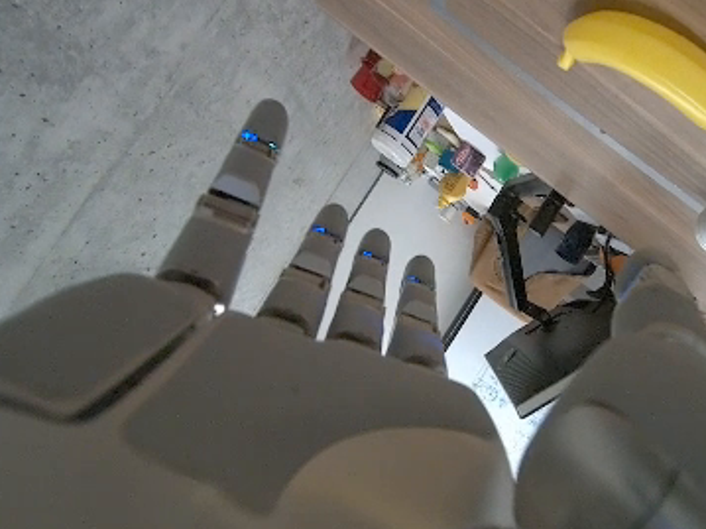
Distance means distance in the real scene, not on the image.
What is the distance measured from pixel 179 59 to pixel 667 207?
0.623m

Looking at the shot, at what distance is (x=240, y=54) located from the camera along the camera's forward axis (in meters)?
0.668

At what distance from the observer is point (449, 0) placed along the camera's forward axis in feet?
1.431

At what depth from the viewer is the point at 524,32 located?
0.390 meters

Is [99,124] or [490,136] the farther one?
[490,136]

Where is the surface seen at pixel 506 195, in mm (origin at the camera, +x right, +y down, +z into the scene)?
(359, -148, 959)

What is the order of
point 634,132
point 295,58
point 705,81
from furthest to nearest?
point 295,58
point 634,132
point 705,81

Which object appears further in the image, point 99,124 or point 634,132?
point 99,124

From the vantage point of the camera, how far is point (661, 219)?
1.676 feet

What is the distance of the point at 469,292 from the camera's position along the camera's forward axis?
2.419 metres

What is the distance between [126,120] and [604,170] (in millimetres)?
584

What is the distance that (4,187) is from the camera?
1.602 feet

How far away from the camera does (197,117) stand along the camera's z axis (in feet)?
2.216

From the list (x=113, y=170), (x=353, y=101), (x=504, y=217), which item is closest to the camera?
(x=113, y=170)

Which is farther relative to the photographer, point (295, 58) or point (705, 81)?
point (295, 58)

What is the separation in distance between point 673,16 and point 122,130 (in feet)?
1.887

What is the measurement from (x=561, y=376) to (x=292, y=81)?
0.745 m

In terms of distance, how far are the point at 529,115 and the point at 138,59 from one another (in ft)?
1.500

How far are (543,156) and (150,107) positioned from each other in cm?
52.4

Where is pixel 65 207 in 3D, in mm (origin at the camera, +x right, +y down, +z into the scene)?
(-322, -63, 574)

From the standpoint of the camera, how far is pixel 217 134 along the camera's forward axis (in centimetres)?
75.3

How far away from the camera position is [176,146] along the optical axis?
2.235 ft

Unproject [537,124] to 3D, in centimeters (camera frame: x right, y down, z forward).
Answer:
(24.3, -17.0, 53.0)
